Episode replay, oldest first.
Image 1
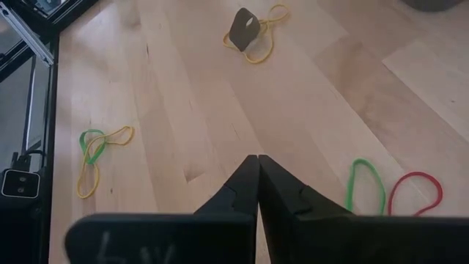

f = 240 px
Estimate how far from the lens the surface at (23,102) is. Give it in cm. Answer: 52.9 centimeters
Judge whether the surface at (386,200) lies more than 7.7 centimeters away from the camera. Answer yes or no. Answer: Yes
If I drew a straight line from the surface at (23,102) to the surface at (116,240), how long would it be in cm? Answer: 67.7 centimeters
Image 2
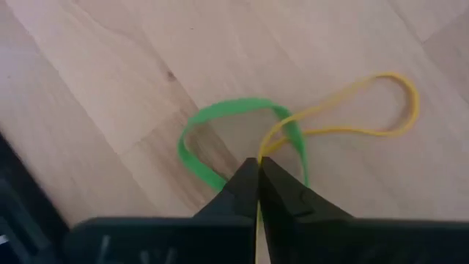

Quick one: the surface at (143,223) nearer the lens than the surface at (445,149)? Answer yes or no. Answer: Yes
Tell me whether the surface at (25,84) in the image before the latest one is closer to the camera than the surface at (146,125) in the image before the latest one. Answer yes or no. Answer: No
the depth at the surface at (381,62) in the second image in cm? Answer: 9.9 centimeters
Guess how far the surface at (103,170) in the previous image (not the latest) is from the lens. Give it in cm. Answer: 33.6 centimeters
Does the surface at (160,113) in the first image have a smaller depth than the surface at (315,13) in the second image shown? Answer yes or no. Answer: No
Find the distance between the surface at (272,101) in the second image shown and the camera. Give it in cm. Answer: 10.4 centimeters
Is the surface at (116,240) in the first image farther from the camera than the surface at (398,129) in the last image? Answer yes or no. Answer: No
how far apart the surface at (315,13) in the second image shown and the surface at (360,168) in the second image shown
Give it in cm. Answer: 6.9 centimeters
